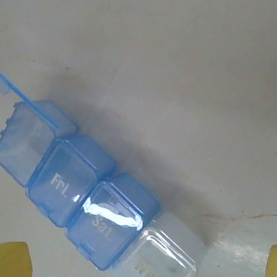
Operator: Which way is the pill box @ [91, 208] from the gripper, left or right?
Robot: Left
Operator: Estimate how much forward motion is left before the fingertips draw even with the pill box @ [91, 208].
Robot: Approx. 5.1 cm
